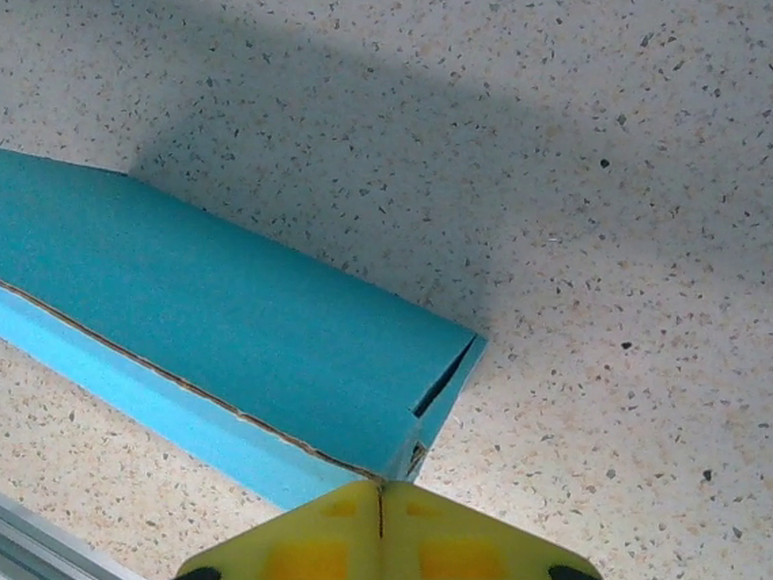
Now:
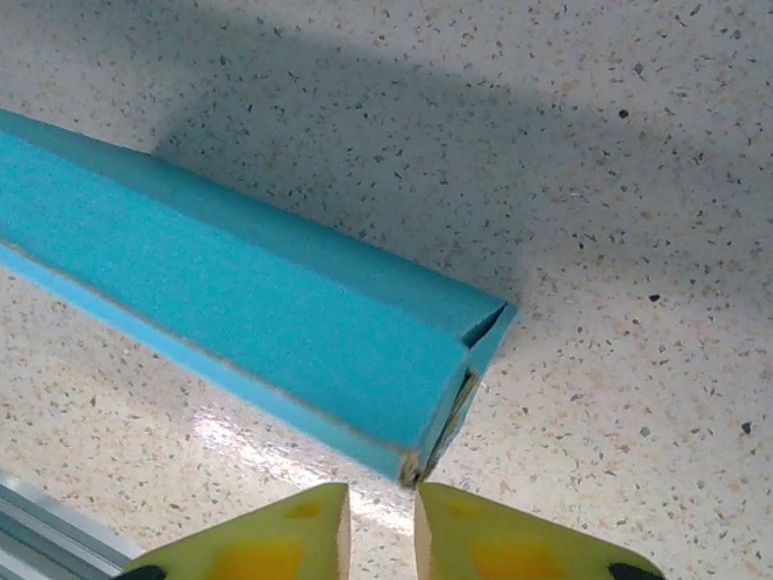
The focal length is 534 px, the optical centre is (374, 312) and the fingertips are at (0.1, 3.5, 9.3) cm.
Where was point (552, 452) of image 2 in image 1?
[521, 489]
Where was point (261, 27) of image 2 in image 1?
[250, 51]
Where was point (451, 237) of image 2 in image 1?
[432, 274]
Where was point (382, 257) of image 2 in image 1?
[362, 296]
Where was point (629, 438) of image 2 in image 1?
[596, 479]
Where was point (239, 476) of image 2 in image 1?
[216, 496]
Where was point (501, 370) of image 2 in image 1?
[476, 407]
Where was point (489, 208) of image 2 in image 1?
[470, 248]
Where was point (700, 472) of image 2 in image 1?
[662, 514]
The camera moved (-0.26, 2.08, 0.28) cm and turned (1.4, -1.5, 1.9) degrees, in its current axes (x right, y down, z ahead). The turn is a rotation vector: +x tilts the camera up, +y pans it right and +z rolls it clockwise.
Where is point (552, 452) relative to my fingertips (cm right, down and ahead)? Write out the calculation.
Match in image 1: (521, 489)
Lens distortion: small
With the camera's turn undone = (521, 489) rotated by (-1.4, 1.5, -1.9) degrees = (544, 500)
Parallax in y = 500 - 452 = 48 px
Pixels from centre = 500 - 312 = 188 px
Depth = (focal length * move down - pixels from centre * move ahead) / parallax = (534 * 2.08 - 188 * 0.28) / 48 = (1110.72 - 52.64) / 48 = 1058.08 / 48 = 22.0 cm
Right of the camera = (x - centre x) * depth / focal length = (552 - 374) * 22.0 / 534 = 7.3 cm
Down from the camera = (y - centre y) * depth / focal length = (452 - 312) * 22.0 / 534 = 5.8 cm
Offset = (right, down, depth) - fingertips = (7.3, 5.8, 22.0) - (0.1, 3.5, 9.3) = (7.2, 2.3, 12.7) cm
Between the fingers? no
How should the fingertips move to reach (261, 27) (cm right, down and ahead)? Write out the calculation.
Match in image 1: (250, 51)
Lens distortion: small
With the camera's turn undone = (250, 51) rotated by (-1.4, 1.5, -1.9) degrees = (258, 72)
Parallax in y = 72 - 27 = 45 px
Pixels from centre = 72 - 312 = -240 px
Depth = (focal length * move down - pixels from centre * move ahead) / parallax = (534 * 2.08 - (-240) * 0.28) / 45 = (1110.72 - (-67.2)) / 45 = 1177.92 / 45 = 26.2 cm
Right of the camera = (x - centre x) * depth / focal length = (261 - 374) * 26.2 / 534 = -5.5 cm
Down from the camera = (y - centre y) * depth / focal length = (27 - 312) * 26.2 / 534 = -14.0 cm
Offset = (right, down, depth) - fingertips = (-5.5, -14.0, 26.2) - (0.1, 3.5, 9.3) = (-5.6, -17.5, 16.9) cm
Between the fingers? no
